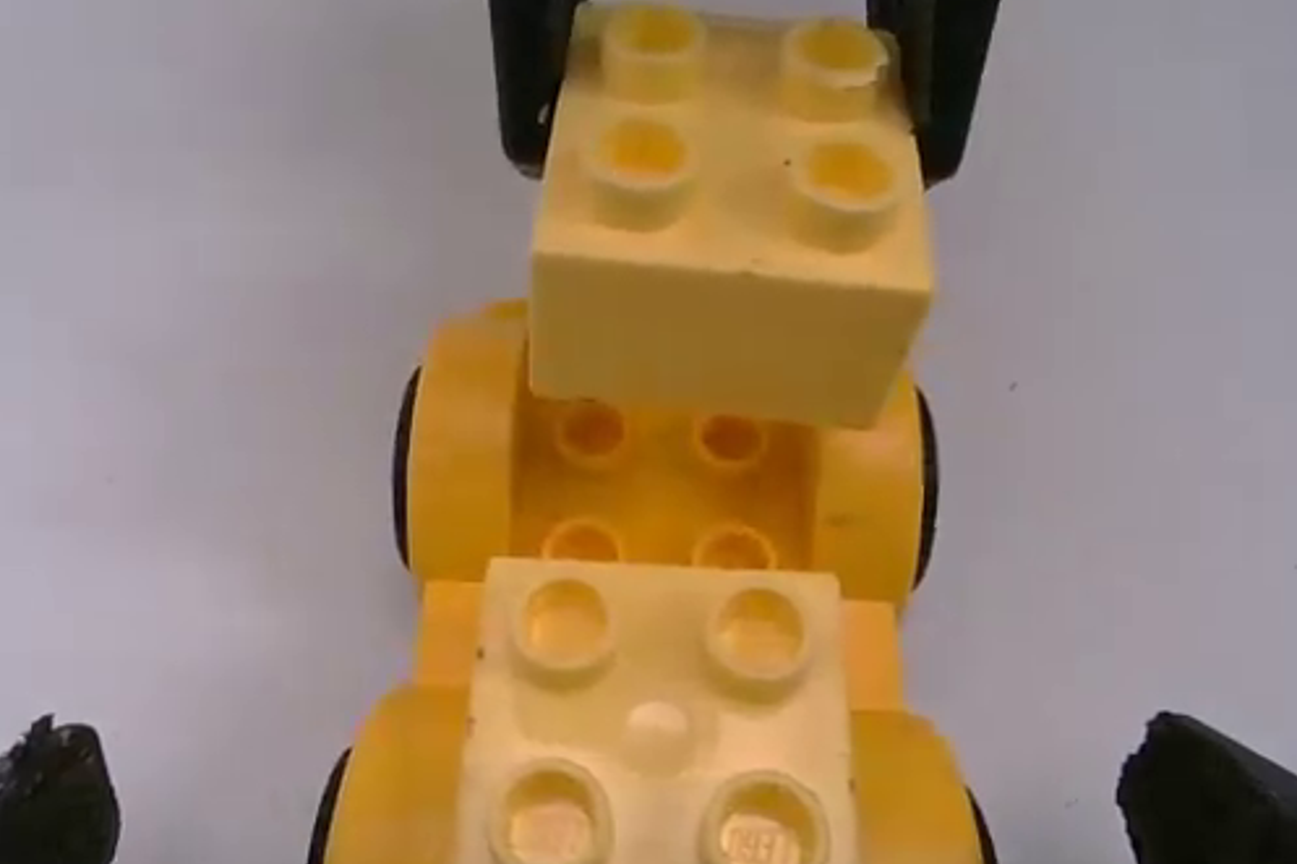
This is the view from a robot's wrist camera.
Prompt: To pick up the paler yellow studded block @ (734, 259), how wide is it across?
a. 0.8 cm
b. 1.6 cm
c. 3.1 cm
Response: c. 3.1 cm

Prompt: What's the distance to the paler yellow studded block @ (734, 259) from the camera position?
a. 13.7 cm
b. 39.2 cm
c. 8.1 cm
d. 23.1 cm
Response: c. 8.1 cm

